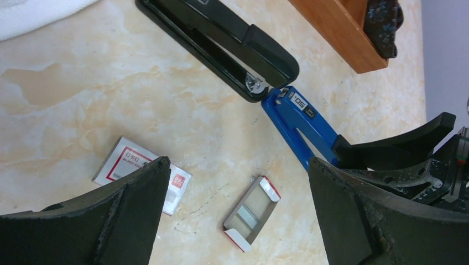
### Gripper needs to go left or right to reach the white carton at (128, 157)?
left

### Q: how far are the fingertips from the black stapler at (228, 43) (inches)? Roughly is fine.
4 inches

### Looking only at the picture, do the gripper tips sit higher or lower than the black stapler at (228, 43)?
lower

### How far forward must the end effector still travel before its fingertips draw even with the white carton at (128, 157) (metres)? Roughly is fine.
0.02 metres

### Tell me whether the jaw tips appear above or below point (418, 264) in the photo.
above

